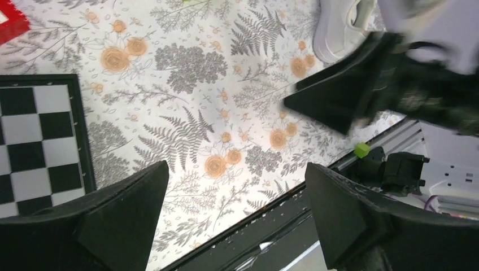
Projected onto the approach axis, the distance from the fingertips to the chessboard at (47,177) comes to 0.080 m.
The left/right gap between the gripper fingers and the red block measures 0.281 m left.
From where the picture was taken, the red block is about 0.301 m away.
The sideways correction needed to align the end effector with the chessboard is 0.250 m left.
